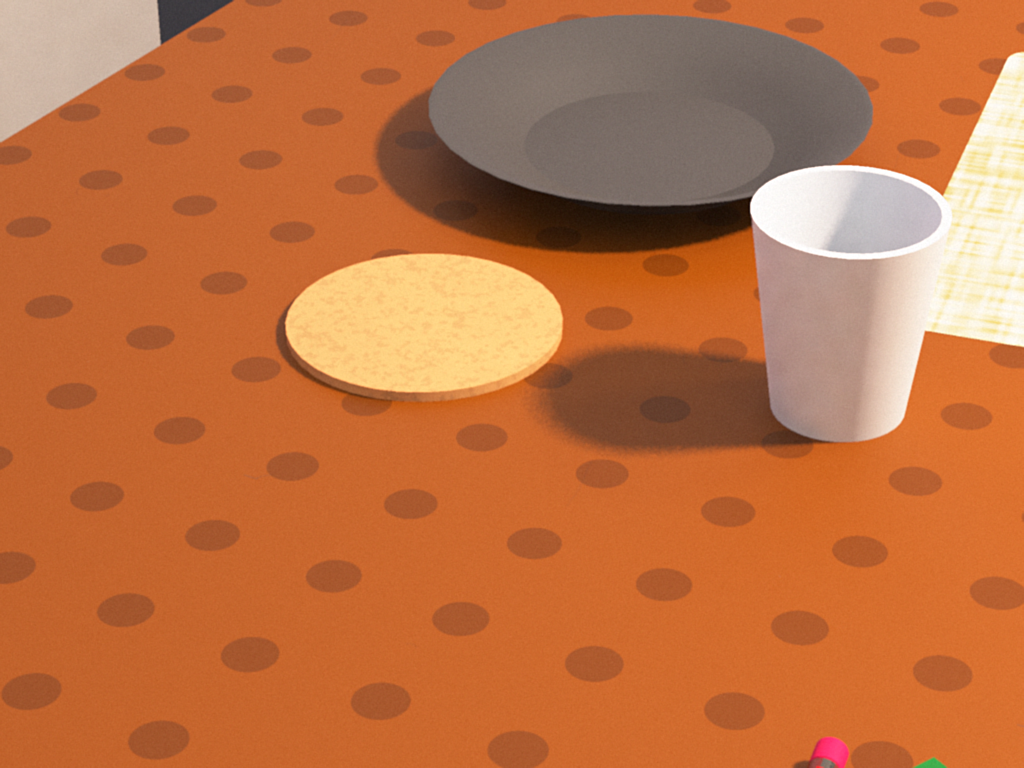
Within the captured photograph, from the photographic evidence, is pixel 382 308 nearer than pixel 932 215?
No

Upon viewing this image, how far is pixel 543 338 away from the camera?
96.9cm

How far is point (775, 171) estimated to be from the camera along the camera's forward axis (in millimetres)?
1077

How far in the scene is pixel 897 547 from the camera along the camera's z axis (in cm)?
86.0

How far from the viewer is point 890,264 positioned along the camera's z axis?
868mm

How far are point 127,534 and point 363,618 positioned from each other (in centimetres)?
9.3

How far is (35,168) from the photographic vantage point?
1099 millimetres

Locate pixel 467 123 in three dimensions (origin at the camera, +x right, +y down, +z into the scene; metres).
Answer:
(-0.019, -0.109, 1.097)

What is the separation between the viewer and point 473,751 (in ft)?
2.533

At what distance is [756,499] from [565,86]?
0.317 metres

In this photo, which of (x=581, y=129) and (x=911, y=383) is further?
(x=581, y=129)

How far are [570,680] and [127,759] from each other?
135 millimetres

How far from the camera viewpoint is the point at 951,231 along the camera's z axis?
104.6cm

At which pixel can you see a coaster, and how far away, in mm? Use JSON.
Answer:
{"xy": [424, 327], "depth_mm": 976}

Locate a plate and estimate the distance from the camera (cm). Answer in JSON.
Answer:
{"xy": [649, 111], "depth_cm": 113.3}

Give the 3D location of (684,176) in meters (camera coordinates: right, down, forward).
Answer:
(0.071, -0.085, 1.080)

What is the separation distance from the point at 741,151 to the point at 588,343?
0.165 metres

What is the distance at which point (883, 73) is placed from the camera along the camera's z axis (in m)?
1.175

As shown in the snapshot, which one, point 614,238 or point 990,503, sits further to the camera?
point 614,238
